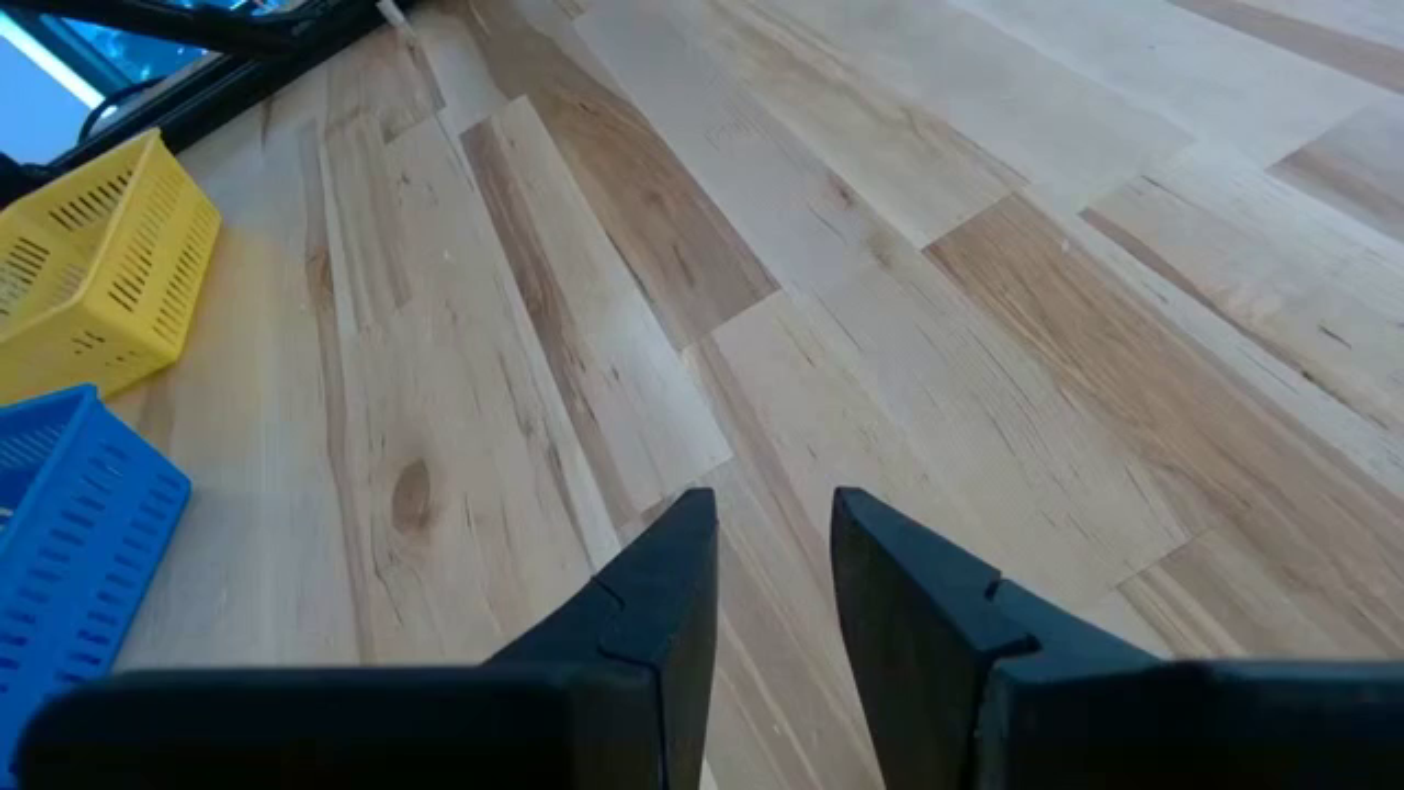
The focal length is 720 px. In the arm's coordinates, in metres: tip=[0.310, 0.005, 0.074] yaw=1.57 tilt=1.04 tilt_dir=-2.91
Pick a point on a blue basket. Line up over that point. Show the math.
Blue basket: pixel (95, 494)
Where the gripper would land: (888, 668)
Offset right in the image ≈ -0.274 m
Offset up in the image ≈ 0.078 m
Image right, in the arm's axes = (cos(yaw), sin(yaw)) = (cos(1.57), sin(1.57)) = (0.001, 1.000)
Image up, in the arm's axes = (-sin(yaw), cos(yaw)) = (-1.000, 0.001)
Move = offset right × image right + offset up × image up = -0.274 × (0.001, 1.000) + 0.078 × (-1.000, 0.001) = (-0.078, -0.274) m
Goal = tip + move = (0.310, 0.005) + (-0.078, -0.274) = (0.232, -0.269) m
Distance to move = √((-0.078)² + (-0.274)²) = 0.285 m
Lined up to begin with (within 0.02 m)? 0.285 ≥ 0.02, so no
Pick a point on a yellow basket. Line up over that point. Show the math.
Yellow basket: pixel (110, 233)
Where the gripper would land: (888, 668)
Offset right in the image ≈ -0.338 m
Offset up in the image ≈ 0.224 m
Image right, in the arm's axes = (cos(yaw), sin(yaw)) = (cos(1.57), sin(1.57)) = (0.001, 1.000)
Image up, in the arm's axes = (-sin(yaw), cos(yaw)) = (-1.000, 0.001)
Move = offset right × image right + offset up × image up = -0.338 × (0.001, 1.000) + 0.224 × (-1.000, 0.001) = (-0.224, -0.338) m
Goal = tip + move = (0.310, 0.005) + (-0.224, -0.338) = (0.086, -0.333) m
Distance to move = √((-0.224)² + (-0.338)²) = 0.405 m
Lined up to begin with (within 0.02 m)? 0.405 ≥ 0.02, so no
